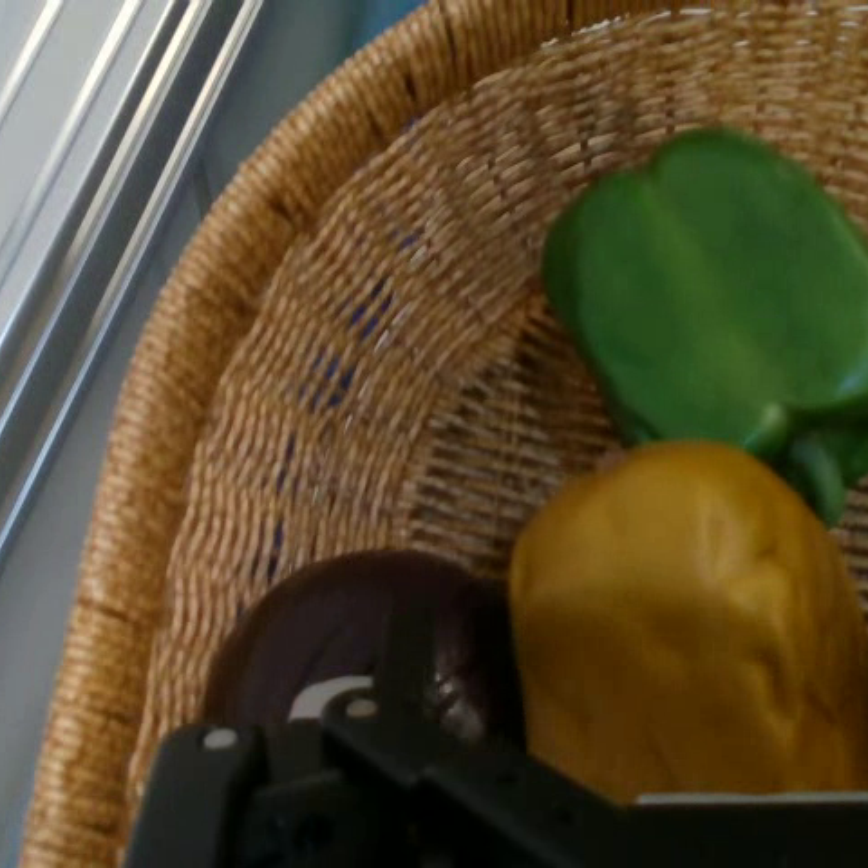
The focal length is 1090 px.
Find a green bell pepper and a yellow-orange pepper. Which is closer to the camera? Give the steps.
Green bell pepper: at (738, 308), depth ≈ 22.3 cm
Yellow-orange pepper: at (684, 599), depth ≈ 17.6 cm
Comparison: 17.6 < 22.3
Closer: yellow-orange pepper
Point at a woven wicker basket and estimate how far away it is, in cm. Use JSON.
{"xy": [161, 416], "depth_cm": 24.1}
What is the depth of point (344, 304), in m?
0.281
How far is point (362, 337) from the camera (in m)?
0.286
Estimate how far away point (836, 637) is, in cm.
18.1
